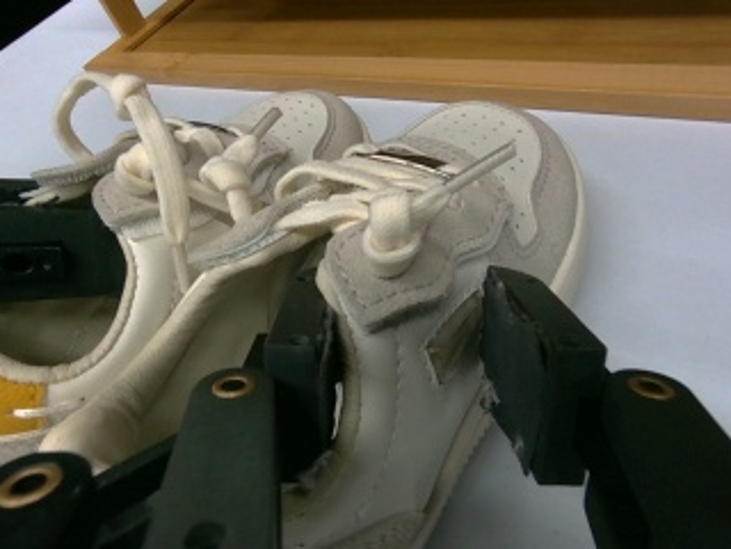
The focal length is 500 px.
Q: Estimate depth: the point at (307, 184). (in centimetres) A rough figure will do.
A: I'd say 10 cm.
Q: What's the range from the camera to the point at (629, 193)? (in centimetres) A rough figure will do.
A: Roughly 17 cm.
Q: In terms of distance from the camera, does the point at (540, 438) exceed the point at (478, 234)? Return a boolean.
A: false
Q: Distance from camera to the point at (533, 357): does it exceed 4 cm? Return a boolean.
A: true
Q: Find the depth of the point at (362, 394). (in centimetres) A rough figure will do.
A: That's 8 cm.
Q: Estimate the true distance between the point at (478, 234) and the point at (629, 193). (in centimetres) A rough figure will do.
A: They're about 10 cm apart.
Q: How far away from the viewer does the point at (373, 520) sit? (in centimetres) A rough figure will do.
A: 9 cm, roughly.
